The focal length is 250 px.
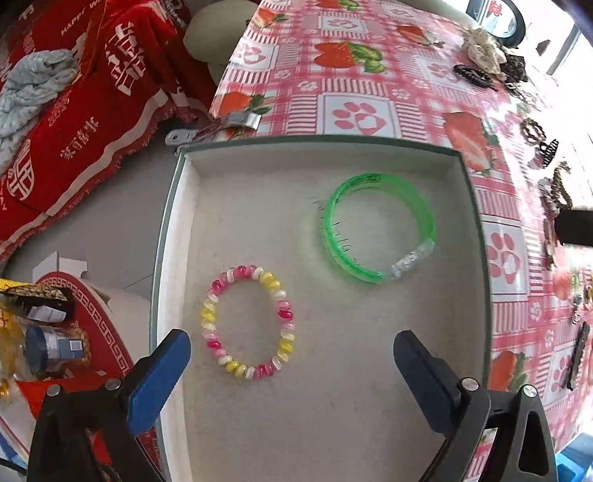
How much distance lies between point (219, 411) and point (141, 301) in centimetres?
58.3

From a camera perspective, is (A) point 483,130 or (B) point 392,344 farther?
(A) point 483,130

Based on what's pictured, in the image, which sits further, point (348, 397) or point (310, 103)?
point (310, 103)

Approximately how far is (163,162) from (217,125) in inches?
31.60

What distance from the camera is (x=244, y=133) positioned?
0.677ft

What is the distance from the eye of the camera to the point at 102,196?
0.84 meters

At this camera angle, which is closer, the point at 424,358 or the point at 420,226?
the point at 424,358

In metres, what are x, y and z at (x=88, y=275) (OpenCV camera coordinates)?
(-0.878, 0.125, 0.757)

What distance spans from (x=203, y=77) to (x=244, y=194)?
737 mm

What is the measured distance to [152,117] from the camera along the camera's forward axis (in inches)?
27.15

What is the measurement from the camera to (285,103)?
0.21 metres

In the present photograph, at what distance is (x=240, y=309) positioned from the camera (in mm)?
152

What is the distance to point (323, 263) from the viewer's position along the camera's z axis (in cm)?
15.8

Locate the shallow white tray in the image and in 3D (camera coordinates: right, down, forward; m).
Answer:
[178,244], at (-0.082, 0.001, 0.157)

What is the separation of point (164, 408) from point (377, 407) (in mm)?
141

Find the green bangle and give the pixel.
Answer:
[381, 229]

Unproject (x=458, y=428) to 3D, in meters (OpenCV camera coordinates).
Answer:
(0.045, 0.050, 0.041)

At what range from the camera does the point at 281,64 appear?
23.4 cm

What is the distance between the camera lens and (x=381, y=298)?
5.84 inches
